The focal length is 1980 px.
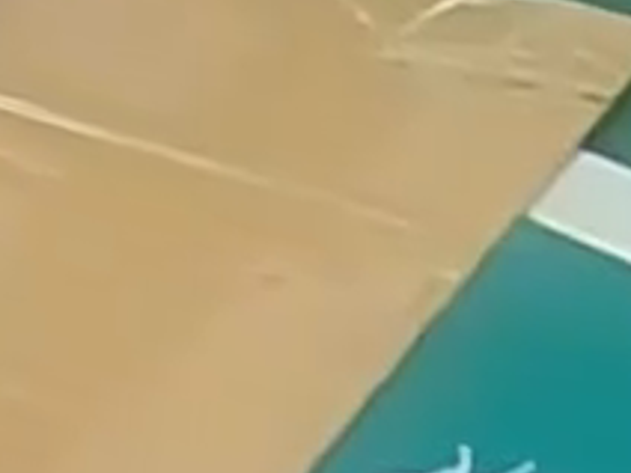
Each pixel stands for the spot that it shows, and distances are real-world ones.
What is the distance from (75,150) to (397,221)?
0.087 m

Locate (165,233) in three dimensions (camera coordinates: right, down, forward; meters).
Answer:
(-0.038, -0.001, 0.505)

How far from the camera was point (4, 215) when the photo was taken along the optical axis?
502 millimetres

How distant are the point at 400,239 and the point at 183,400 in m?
0.083

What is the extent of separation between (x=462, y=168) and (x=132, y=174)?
88 mm

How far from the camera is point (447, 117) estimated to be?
1.803 ft

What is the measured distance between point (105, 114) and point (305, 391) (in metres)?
0.114

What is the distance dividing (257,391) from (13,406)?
57mm

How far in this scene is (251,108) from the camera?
1.801ft

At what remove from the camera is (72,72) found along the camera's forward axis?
55.0cm

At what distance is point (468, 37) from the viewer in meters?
0.579

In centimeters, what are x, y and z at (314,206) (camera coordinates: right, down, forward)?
(0.0, -0.8, 51.9)

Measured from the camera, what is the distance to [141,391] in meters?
0.460

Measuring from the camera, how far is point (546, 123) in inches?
21.70

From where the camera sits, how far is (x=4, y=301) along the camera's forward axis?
477 mm

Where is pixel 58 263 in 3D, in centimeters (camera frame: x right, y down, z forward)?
(-6.4, 0.7, 49.0)

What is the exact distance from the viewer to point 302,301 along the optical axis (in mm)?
490

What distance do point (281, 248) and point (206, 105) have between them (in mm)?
60
